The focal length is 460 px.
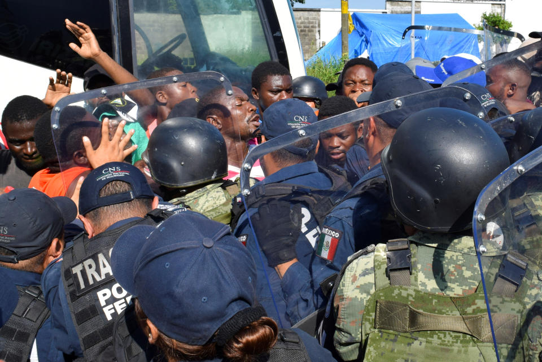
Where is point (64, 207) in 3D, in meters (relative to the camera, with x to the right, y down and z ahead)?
(-1.15, 0.15, 2.57)

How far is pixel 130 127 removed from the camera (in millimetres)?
3109

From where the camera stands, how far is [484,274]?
1264 mm

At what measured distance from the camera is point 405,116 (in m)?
2.09

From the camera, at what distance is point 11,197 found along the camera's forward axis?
7.20 feet

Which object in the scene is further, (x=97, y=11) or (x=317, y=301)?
(x=97, y=11)

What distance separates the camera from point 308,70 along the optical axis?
1259 cm

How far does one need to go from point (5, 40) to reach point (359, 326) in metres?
4.73

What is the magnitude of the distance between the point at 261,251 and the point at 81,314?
0.79 metres

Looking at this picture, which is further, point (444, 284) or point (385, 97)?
point (385, 97)

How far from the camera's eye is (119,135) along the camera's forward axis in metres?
3.00

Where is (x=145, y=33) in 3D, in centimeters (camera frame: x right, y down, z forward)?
(-124, -146, 459)

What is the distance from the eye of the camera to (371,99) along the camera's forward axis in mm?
2986

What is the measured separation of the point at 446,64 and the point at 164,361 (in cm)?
477

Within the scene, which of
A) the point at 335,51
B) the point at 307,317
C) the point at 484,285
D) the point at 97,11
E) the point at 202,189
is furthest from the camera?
the point at 335,51

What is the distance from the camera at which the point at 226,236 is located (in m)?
1.37

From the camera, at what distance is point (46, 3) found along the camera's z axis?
4695 millimetres

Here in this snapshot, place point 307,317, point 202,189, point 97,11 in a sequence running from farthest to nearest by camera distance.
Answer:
point 97,11 > point 202,189 > point 307,317

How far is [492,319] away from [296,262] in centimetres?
84

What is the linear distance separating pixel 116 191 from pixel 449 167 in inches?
58.8

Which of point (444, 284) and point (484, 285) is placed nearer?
point (484, 285)

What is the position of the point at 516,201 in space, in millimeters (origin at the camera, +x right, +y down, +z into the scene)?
(690, 59, 1298)

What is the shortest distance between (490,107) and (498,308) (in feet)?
5.96
